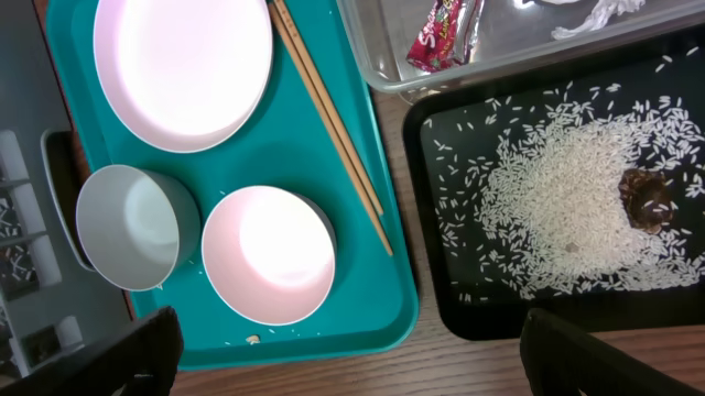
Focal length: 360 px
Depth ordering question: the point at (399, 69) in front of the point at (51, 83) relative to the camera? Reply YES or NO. YES
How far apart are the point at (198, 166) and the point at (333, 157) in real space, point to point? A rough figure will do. About 14 centimeters
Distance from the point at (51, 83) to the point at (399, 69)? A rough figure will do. About 37 centimeters
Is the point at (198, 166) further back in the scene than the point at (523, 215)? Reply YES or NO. YES
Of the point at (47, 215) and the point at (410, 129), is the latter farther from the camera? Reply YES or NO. NO
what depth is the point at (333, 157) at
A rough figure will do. About 31 centimeters
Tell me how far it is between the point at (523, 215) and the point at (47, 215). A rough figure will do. About 44 centimeters
